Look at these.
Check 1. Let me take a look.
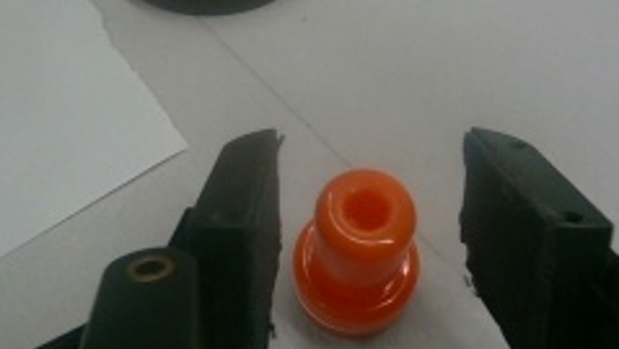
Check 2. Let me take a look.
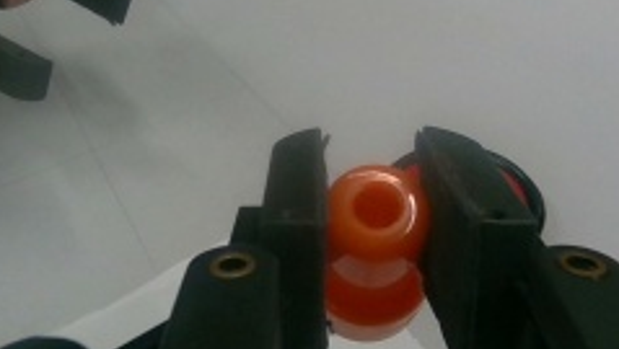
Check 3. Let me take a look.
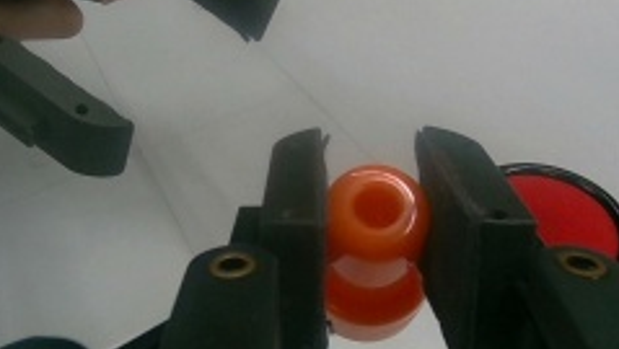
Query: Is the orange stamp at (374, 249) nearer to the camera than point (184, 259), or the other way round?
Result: The orange stamp at (374, 249).
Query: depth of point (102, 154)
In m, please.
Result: Roughly 0.135 m.
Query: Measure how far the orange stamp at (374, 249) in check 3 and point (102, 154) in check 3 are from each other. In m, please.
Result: Roughly 0.077 m.
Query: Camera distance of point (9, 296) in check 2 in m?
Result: Roughly 0.236 m.
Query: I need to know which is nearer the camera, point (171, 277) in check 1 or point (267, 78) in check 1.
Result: Point (171, 277) in check 1.
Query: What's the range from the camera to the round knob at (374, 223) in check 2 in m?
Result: Roughly 0.092 m.
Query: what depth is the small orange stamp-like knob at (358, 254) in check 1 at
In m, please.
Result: Roughly 0.095 m.
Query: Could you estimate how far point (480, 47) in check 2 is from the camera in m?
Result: Roughly 0.334 m.
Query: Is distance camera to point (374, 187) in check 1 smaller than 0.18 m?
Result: Yes.
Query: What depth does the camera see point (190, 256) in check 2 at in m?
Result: Roughly 0.241 m.
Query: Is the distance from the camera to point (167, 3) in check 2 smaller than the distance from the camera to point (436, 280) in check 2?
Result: No.
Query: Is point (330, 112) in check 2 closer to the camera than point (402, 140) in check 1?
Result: No.
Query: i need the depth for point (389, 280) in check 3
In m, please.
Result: Roughly 0.095 m.
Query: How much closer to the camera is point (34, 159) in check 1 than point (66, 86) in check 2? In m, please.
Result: 0.202 m.
